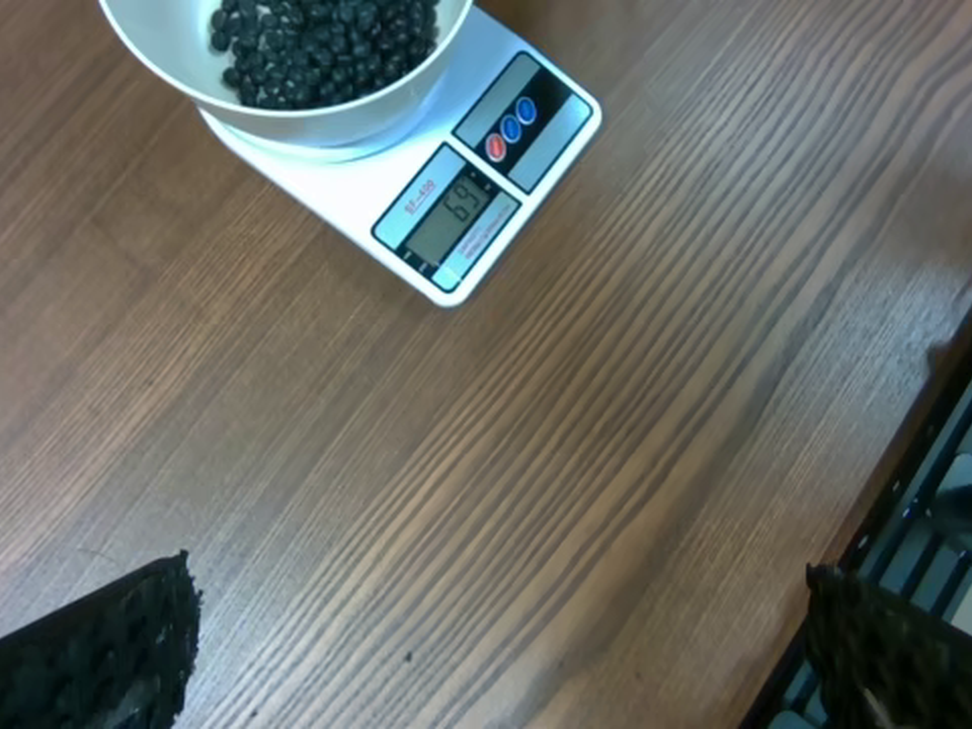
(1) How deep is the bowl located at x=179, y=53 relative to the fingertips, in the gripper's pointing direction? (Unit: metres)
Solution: roughly 0.272 m
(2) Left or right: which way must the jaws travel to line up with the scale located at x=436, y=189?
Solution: left
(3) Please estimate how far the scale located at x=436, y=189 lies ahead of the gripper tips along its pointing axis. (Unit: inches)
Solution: roughly 11.5 in
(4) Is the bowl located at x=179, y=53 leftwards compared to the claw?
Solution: yes
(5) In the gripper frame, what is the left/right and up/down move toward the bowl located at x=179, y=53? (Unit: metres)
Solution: left: 0.161 m, then up: 0.070 m
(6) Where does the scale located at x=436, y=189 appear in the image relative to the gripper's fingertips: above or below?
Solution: above
